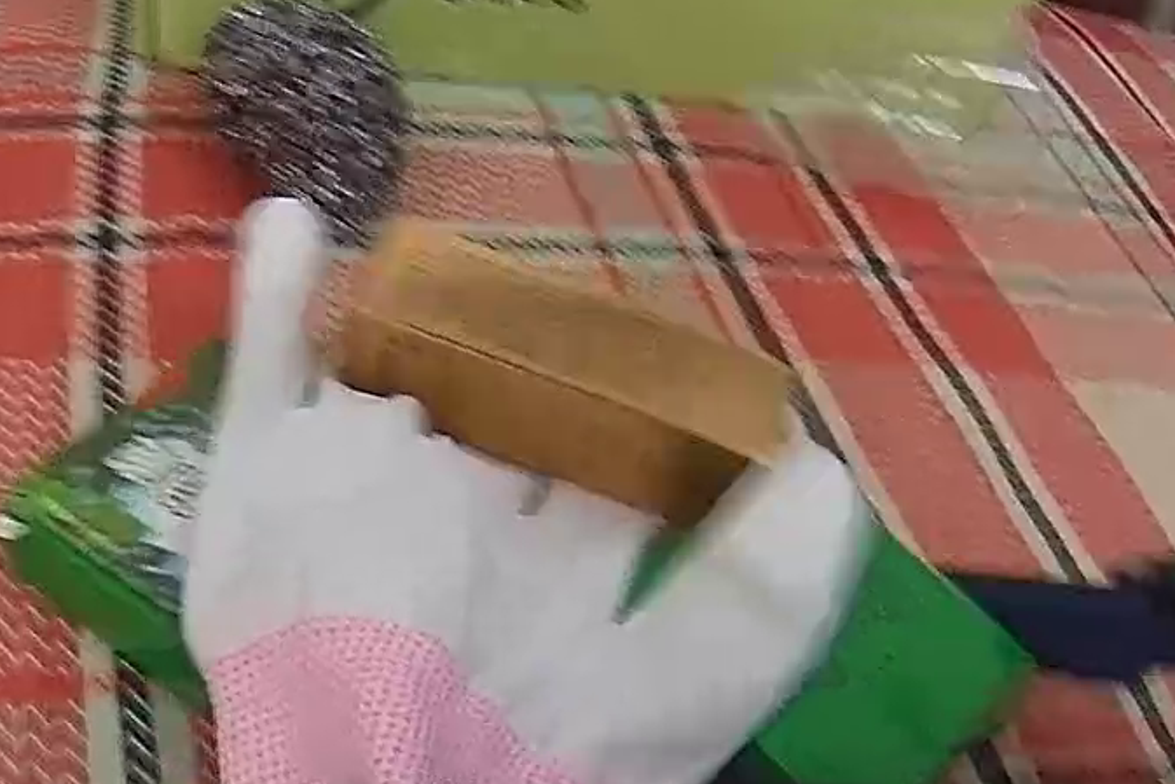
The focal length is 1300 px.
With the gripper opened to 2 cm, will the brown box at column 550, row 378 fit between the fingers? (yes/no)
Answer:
no
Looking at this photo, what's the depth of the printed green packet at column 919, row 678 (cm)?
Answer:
around 20.8 cm
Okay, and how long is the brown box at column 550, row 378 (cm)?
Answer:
around 7.7 cm
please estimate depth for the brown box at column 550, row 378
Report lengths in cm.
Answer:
around 22.2 cm
